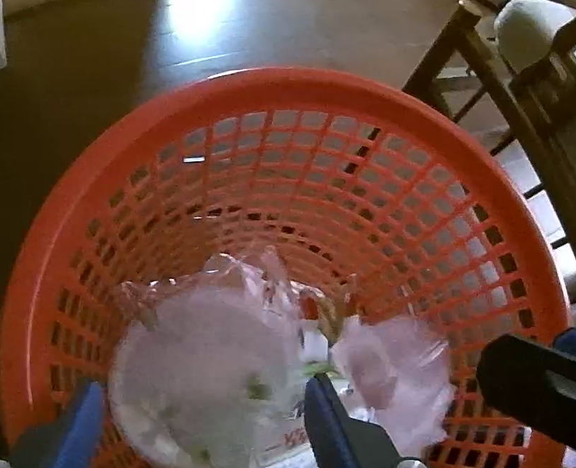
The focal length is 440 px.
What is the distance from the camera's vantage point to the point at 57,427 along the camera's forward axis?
0.081m

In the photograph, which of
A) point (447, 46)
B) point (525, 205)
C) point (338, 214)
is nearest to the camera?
point (525, 205)

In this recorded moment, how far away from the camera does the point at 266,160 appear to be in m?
0.196

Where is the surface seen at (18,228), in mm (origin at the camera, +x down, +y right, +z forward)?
(-18, -455, 643)

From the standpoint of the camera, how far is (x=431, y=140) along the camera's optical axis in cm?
18.0

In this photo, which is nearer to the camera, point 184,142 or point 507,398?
point 507,398

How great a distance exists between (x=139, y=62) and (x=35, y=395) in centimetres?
95.3

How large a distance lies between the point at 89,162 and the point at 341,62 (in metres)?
1.062

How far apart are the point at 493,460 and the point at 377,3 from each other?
1401 millimetres

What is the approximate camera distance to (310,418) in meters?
0.108

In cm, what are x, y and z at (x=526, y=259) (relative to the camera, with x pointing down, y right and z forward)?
(0.9, 10.7, 17.4)

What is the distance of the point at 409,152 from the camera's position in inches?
7.40

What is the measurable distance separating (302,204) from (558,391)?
0.522 ft

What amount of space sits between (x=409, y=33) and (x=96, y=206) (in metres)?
1.330

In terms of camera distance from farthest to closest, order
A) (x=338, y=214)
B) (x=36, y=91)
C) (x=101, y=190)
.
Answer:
1. (x=36, y=91)
2. (x=338, y=214)
3. (x=101, y=190)

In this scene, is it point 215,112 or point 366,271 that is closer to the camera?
point 215,112

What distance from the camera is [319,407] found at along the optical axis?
0.102m

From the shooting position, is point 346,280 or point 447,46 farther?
point 447,46

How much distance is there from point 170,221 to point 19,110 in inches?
30.61

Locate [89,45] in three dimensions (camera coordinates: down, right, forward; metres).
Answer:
(-0.462, -0.447, 0.891)

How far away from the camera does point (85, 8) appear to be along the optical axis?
37.97 inches

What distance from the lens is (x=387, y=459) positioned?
0.081 m

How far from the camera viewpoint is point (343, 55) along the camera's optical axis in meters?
1.090
